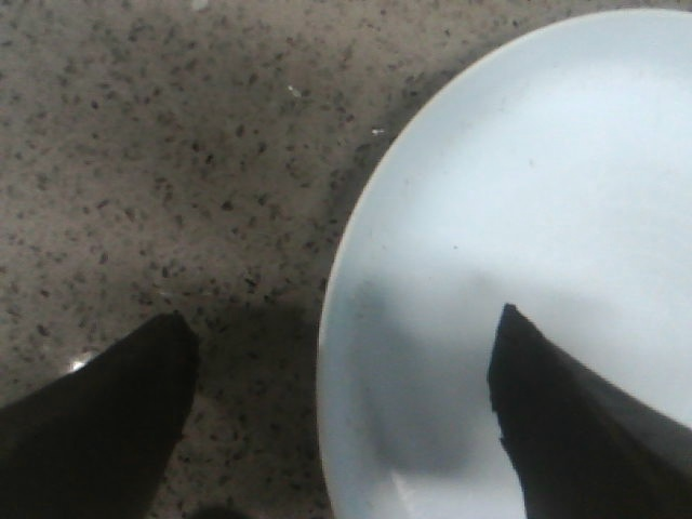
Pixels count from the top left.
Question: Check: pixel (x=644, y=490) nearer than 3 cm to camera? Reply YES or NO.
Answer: NO

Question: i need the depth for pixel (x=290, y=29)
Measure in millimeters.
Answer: 149 mm

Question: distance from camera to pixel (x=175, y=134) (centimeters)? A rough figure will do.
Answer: 14 cm

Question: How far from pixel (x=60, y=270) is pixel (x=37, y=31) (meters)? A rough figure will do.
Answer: 0.06 m

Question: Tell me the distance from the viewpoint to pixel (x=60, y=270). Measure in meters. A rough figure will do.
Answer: 0.13 m

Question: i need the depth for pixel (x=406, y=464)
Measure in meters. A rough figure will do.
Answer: 0.14 m

